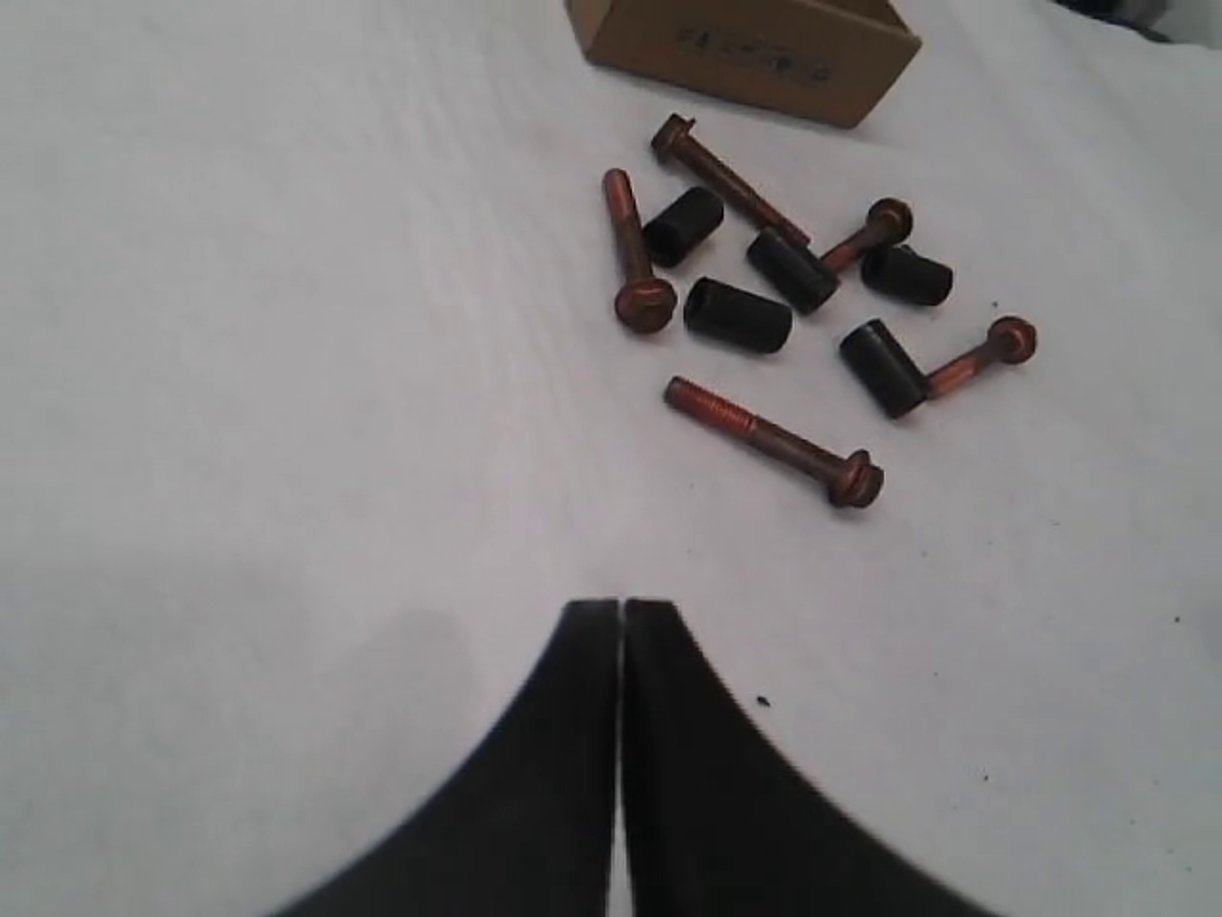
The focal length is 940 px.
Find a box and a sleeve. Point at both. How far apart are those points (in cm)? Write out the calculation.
Box: at (743, 48), depth ≈ 39.3 cm
Sleeve: at (736, 312), depth ≈ 31.8 cm
Difference across the image ≈ 11.8 cm
Depth difference = 39.3 - 31.8 = 7.5 cm
Total distance = √(difference across the image² + depth difference²) = √(11.8² + 7.5²) = 14.0 cm
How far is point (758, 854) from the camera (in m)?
0.066
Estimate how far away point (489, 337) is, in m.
0.298
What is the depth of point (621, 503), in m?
0.277
